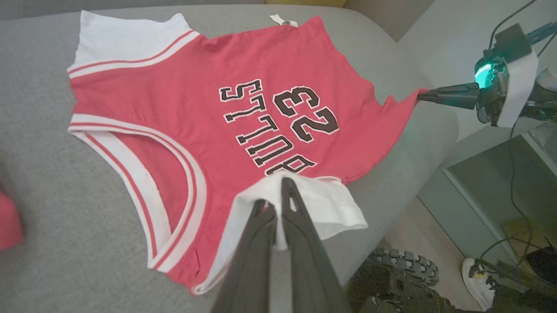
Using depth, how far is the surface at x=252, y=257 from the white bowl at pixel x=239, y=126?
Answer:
not found
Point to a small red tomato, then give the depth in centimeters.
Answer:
not in view
How far is the shoe at pixel x=478, y=278 to the surface at x=151, y=61?
Answer:
about 113.3 cm
Please report the distance between the lens and the surface at x=304, y=155.
Answer:
about 27.9 cm
depth from camera for the surface at x=113, y=40
Answer:
about 25.5 cm
